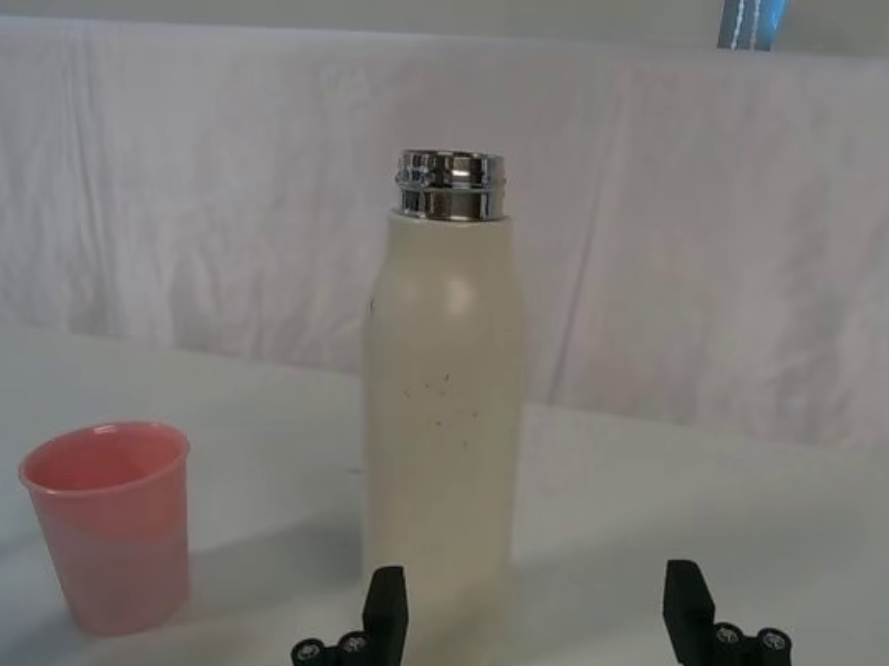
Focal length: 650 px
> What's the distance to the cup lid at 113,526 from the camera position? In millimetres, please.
280 millimetres
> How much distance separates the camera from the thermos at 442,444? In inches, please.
9.7 inches
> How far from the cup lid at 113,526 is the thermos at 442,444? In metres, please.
0.156 metres
